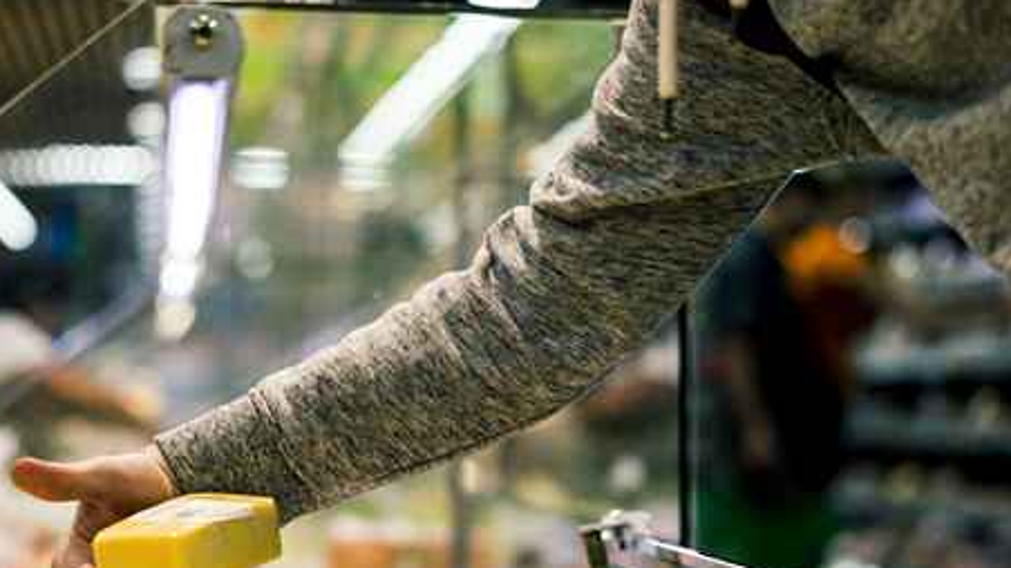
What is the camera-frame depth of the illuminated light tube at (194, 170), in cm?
206.2
